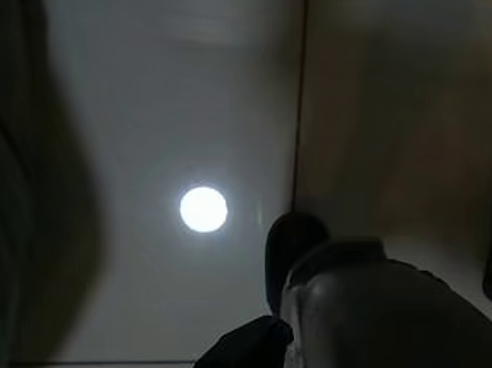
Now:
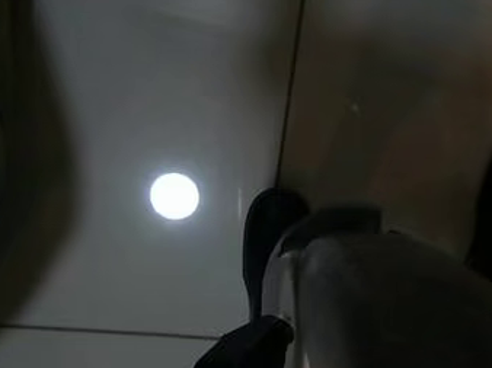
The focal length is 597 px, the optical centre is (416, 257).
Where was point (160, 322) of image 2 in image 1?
[192, 347]
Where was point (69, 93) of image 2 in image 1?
[89, 137]
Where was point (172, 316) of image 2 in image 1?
[203, 341]
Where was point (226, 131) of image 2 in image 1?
[241, 159]
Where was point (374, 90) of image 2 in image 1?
[383, 107]
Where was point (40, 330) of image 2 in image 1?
[79, 364]
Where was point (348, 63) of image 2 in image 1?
[355, 82]
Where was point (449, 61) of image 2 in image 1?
[454, 72]
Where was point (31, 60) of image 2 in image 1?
[52, 108]
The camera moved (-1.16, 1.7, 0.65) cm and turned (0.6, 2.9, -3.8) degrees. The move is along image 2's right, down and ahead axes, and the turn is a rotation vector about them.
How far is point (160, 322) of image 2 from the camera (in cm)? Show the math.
In image 1: (192, 347)
Lens distortion: small
Corrected for the turn = (192, 347) rotated by (-0.6, -2.9, 3.8) degrees = (151, 339)
Disparity in y = 339 - 322 = 17 px
Pixels from centre = 339 - 257 = 82 px
Depth = (focal length * move down - pixels from centre * move ahead) / disparity = (597 * 1.7 - 82 * 0.65) / 17 = (1014.9 - 53.3) / 17 = 961.6 / 17 = 56.6 cm
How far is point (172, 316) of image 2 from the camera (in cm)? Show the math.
In image 1: (203, 341)
Lens distortion: small
Corrected for the turn = (203, 341) rotated by (-0.6, -2.9, 3.8) degrees = (162, 333)
Disparity in y = 333 - 316 = 17 px
Pixels from centre = 333 - 257 = 76 px
Depth = (focal length * move down - pixels from centre * move ahead) / disparity = (597 * 1.7 - 76 * 0.65) / 17 = (1014.9 - 49.4) / 17 = 965.5 / 17 = 56.8 cm
